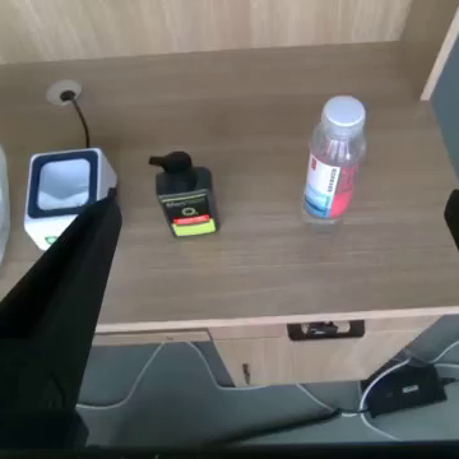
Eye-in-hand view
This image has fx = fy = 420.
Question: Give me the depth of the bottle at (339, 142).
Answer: About 16.1 in.

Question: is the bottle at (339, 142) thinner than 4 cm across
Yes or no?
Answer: No

